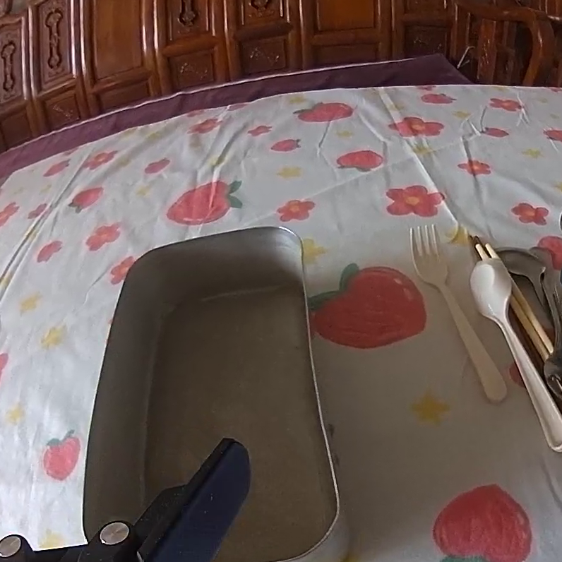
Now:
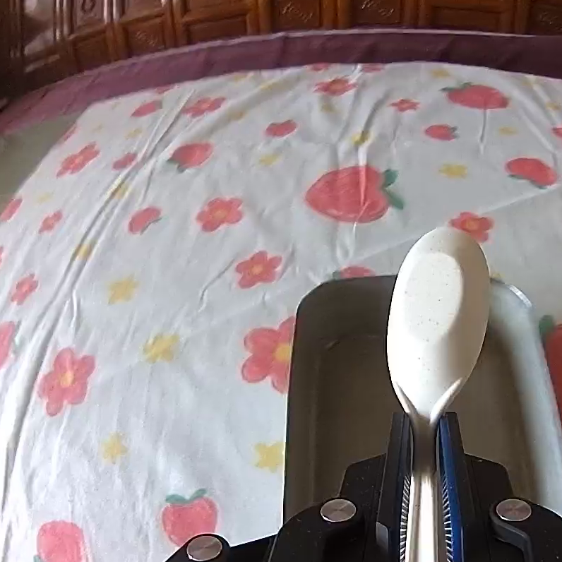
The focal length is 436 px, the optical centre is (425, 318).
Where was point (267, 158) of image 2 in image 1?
[143, 190]
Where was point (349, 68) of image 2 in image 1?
[219, 109]
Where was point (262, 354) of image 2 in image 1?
hidden
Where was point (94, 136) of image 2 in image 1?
[15, 196]
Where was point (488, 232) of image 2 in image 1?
[309, 212]
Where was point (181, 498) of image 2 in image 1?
[57, 440]
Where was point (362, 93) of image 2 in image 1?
[226, 127]
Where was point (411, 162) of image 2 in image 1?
[255, 172]
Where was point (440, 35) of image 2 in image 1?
[320, 72]
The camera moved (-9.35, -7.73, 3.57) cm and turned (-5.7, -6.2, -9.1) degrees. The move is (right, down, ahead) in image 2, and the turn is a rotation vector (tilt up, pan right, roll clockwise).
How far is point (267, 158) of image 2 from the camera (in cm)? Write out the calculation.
In image 1: (143, 190)
Lens distortion: too large to triangulate
Depth by eye ≈ 38.0 cm
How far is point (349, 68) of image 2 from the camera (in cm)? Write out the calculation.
In image 1: (219, 109)
Lens distortion: too large to triangulate
Depth by eye ≈ 52.0 cm
